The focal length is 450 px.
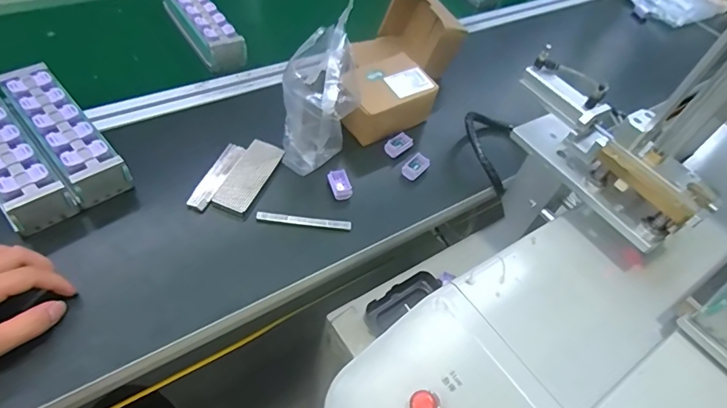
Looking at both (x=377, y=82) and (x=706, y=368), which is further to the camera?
(x=377, y=82)

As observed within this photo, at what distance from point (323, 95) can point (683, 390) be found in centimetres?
42.3

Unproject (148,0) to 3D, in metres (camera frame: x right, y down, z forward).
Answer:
(-0.380, -0.359, 0.797)

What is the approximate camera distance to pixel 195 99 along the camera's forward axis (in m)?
0.606

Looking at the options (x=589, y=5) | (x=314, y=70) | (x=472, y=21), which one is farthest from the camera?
(x=589, y=5)

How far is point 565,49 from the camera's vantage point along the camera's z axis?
1.028 metres

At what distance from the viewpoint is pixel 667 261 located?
0.506 metres

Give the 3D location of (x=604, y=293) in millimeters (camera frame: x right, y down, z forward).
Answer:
(246, 93, 467)

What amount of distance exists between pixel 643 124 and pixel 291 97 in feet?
1.192

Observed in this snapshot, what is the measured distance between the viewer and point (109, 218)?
468 millimetres

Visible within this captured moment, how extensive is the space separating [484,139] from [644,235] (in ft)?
0.877

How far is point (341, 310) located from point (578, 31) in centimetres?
85.4

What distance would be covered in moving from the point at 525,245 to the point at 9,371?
495mm

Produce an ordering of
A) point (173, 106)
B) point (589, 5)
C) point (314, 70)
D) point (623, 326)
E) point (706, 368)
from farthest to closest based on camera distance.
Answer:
point (589, 5) > point (173, 106) > point (314, 70) > point (623, 326) > point (706, 368)

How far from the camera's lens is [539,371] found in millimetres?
397

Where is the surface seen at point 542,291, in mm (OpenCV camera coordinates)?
(182, 90, 464)

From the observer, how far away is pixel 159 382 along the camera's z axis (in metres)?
0.460

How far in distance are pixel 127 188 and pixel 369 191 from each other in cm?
28.3

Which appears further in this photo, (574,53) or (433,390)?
(574,53)

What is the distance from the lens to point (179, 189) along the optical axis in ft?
1.632

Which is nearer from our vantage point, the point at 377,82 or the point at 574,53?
the point at 377,82

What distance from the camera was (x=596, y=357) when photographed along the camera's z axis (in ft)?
1.386

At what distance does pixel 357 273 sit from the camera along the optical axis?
1.890 feet
